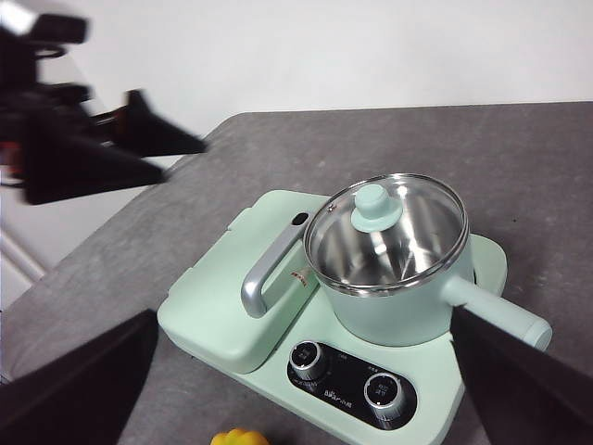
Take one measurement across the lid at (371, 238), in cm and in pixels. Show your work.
Real span ≈ 15.3 cm
Edge pixels: (307, 259), (463, 208)
Apparent span = √((463 − 307)² + (259 − 208)²) = 164 px
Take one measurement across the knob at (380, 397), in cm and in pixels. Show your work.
Real span ≈ 3.1 cm
Edge pixels: (367, 402), (402, 390)
Apparent span = √((402 − 367)² + (402 − 390)²) = 37 px
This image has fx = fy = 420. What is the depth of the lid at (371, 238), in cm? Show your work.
Depth = focal length × real span ÷ apparent span = 420 × 15.3 ÷ 164 = 39.2 cm
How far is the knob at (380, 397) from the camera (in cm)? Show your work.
Depth = focal length × real span ÷ apparent span = 420 × 3.1 ÷ 37 = 35.2 cm
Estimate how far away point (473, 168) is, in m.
0.638
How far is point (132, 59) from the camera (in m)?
1.243
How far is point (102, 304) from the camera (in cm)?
70.9
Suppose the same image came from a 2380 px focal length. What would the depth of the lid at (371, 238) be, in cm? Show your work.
Depth = focal length × real span ÷ apparent span = 2380 × 15.3 ÷ 164 = 222.0 cm
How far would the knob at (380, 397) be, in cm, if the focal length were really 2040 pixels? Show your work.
Depth = focal length × real span ÷ apparent span = 2040 × 3.1 ÷ 37 = 170.9 cm
